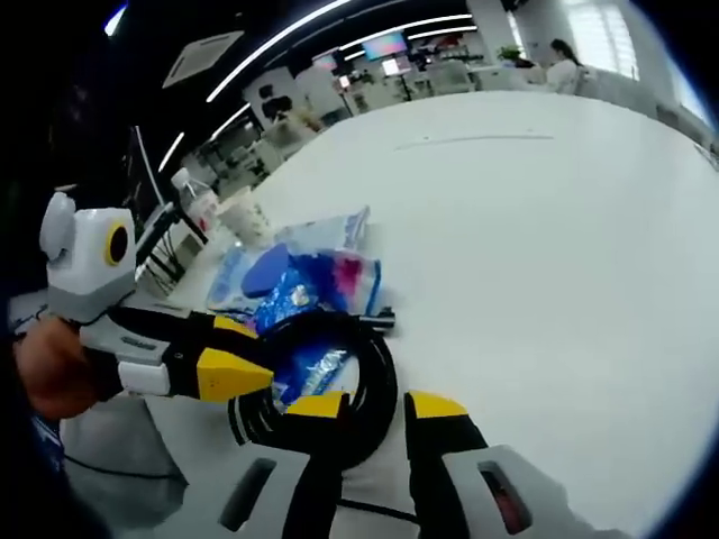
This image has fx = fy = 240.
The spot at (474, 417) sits one hundred five millimetres from the camera.
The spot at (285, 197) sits four hundred thirty-five millimetres from the camera.
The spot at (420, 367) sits one hundred thirty-seven millimetres from the camera.
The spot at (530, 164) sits two hundred twenty-six millimetres from the camera.
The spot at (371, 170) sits three hundred sixty millimetres from the camera.
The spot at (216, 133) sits three thousand four hundred seventy-eight millimetres from the camera.
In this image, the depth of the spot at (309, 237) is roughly two hundred sixty millimetres.
